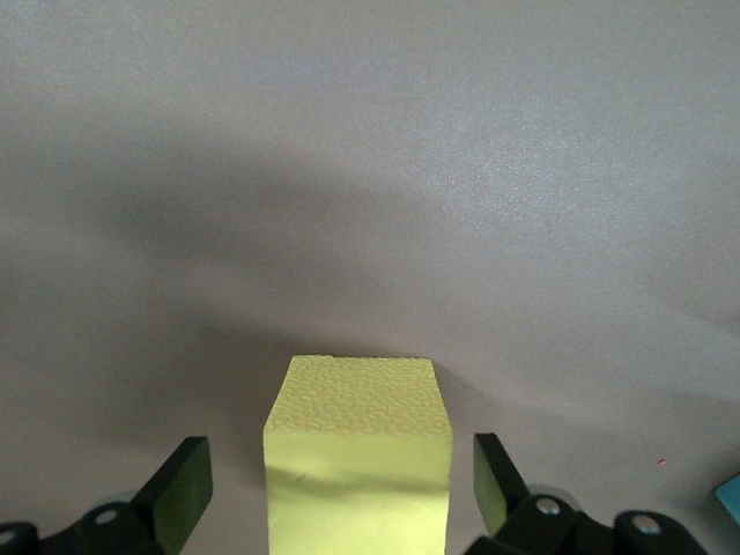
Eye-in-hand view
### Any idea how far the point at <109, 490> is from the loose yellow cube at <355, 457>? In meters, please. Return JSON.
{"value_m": 0.145}

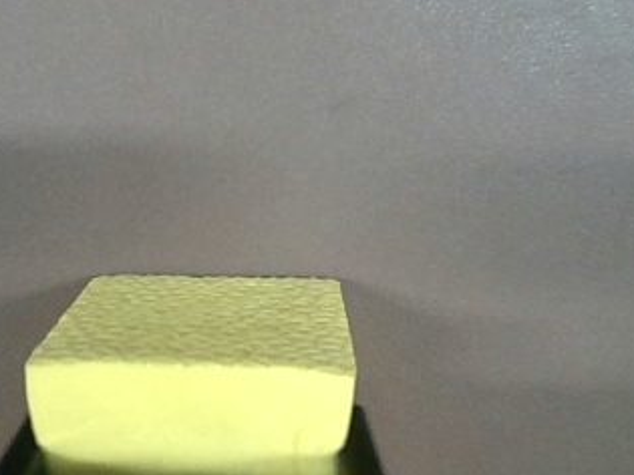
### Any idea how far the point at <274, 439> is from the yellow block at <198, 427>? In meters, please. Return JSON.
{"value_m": 0.013}

